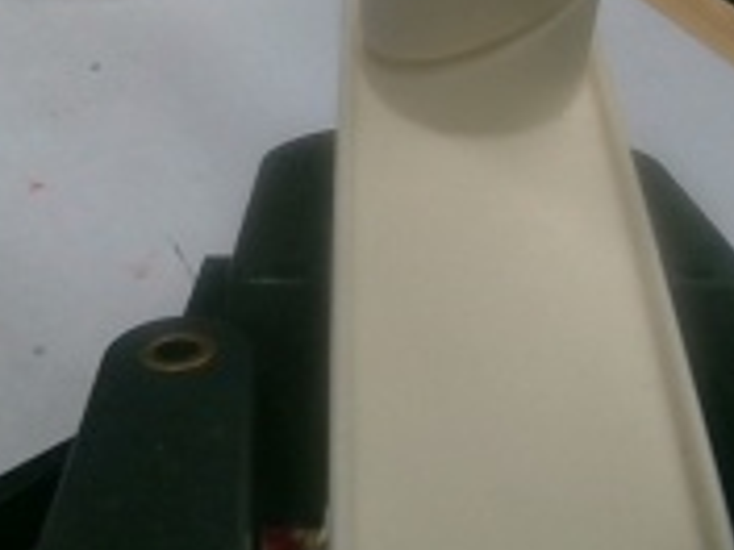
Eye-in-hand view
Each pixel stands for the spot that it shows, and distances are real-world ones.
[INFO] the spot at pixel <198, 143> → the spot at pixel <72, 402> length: 104mm
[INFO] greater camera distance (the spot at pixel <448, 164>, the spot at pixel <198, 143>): the spot at pixel <198, 143>
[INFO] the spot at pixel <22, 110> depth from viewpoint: 285mm
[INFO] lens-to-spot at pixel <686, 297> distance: 82mm
